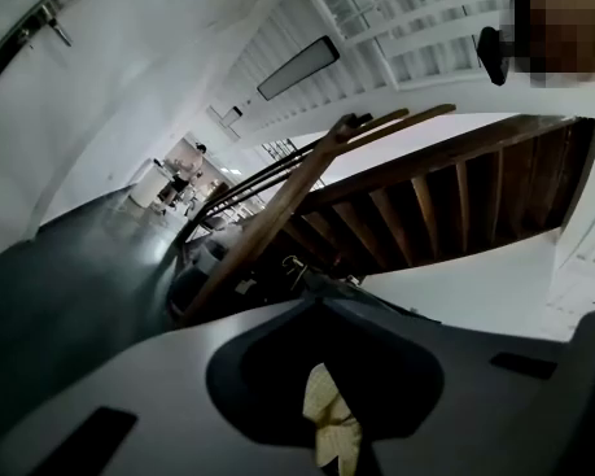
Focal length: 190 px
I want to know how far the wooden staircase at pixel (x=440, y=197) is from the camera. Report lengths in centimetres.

about 116.8 centimetres

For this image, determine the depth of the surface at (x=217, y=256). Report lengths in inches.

about 62.5 inches

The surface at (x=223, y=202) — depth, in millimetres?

about 2565 millimetres

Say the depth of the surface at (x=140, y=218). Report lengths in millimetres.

about 2609 millimetres

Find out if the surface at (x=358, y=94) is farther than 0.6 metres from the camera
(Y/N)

Y

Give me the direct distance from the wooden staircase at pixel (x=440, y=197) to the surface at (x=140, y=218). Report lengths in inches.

about 147.3 inches

